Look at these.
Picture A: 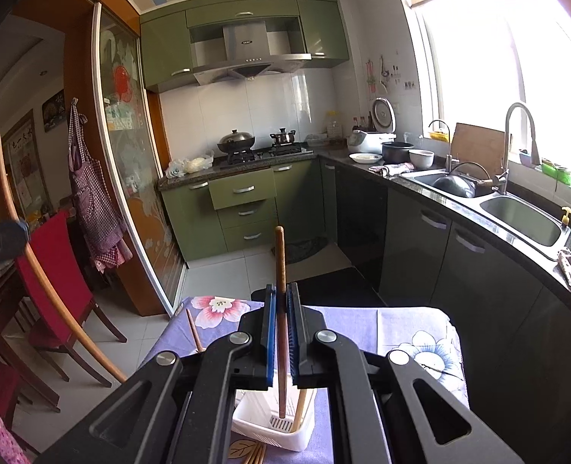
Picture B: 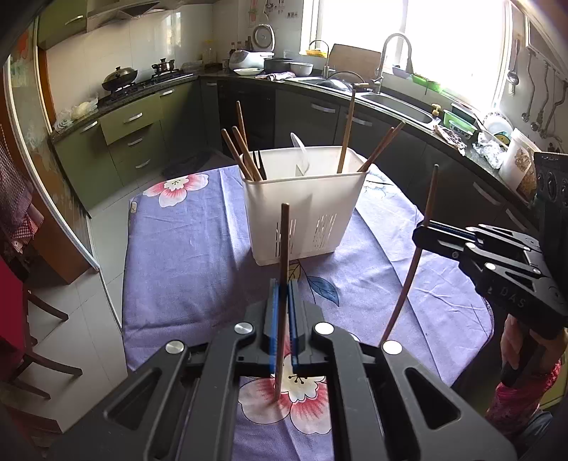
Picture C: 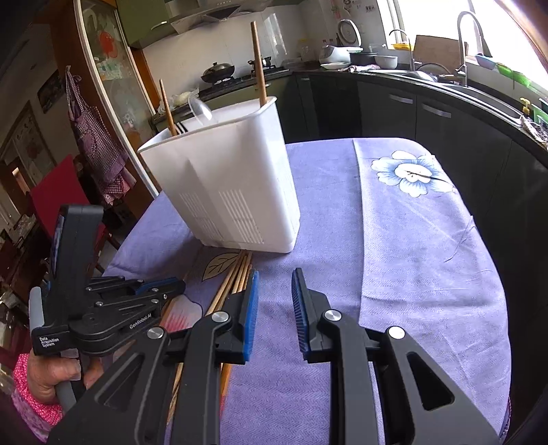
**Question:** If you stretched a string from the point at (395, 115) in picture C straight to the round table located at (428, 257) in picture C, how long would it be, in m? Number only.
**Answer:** 0.79

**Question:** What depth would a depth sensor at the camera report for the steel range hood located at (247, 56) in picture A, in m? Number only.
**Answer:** 1.50

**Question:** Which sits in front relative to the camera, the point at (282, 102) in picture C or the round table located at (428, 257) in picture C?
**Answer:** round table located at (428, 257) in picture C

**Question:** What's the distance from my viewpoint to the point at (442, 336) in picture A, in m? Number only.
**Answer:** 0.33

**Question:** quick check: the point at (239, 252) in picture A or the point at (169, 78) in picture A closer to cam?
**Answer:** point at (169, 78) in picture A

